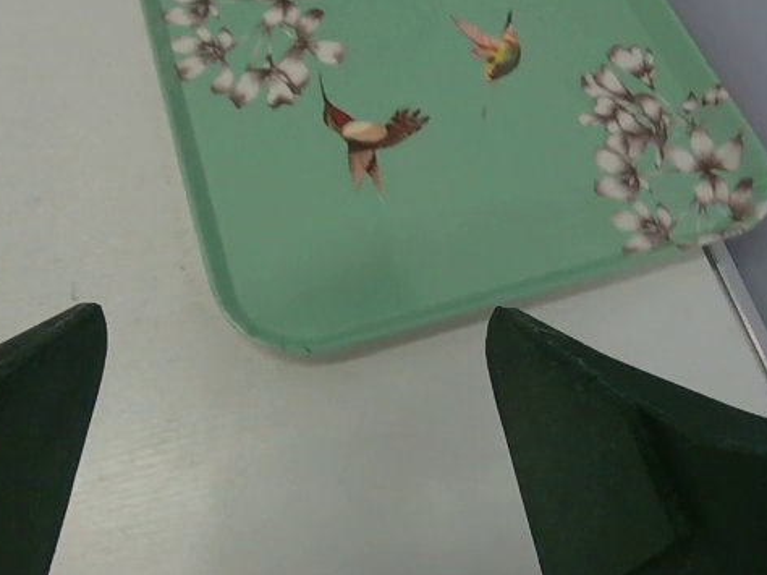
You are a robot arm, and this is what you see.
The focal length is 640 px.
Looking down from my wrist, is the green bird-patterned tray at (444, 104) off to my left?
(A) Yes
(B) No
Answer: B
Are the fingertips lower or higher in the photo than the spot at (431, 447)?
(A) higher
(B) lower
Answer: A
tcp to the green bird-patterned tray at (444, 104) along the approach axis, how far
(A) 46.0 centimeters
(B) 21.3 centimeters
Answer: B
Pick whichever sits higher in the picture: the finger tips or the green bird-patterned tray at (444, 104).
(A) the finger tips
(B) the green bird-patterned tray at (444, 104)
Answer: B
